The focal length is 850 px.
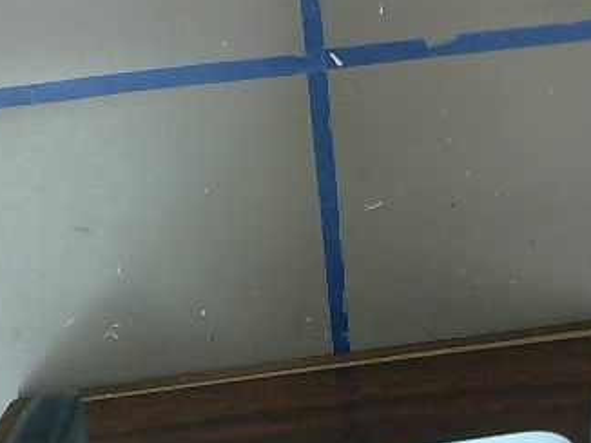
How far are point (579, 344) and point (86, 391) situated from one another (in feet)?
0.86

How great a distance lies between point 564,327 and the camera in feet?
1.51

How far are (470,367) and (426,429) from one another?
2.38 inches

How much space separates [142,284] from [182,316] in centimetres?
2.8

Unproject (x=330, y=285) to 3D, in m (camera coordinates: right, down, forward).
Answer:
(0.019, 0.034, 0.454)

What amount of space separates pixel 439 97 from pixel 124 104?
0.520 feet

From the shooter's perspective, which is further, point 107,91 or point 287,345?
point 287,345

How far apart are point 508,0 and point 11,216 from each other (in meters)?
0.27

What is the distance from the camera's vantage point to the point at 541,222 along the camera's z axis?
1.469 feet

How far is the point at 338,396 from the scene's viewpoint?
0.42 metres

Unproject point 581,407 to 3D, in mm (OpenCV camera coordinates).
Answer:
(128, 83, 386)

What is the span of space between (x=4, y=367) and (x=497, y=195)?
0.922ft

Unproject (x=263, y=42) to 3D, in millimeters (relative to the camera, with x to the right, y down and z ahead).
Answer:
(-16, -88, 416)

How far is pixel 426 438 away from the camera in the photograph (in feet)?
1.24

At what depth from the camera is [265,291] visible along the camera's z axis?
45.5 centimetres

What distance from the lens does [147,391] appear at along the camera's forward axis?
455mm

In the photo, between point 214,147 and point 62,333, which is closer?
point 214,147

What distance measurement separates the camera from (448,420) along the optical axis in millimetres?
391

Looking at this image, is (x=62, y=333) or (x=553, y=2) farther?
(x=62, y=333)

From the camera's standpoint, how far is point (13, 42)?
41.2 centimetres

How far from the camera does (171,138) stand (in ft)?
1.41
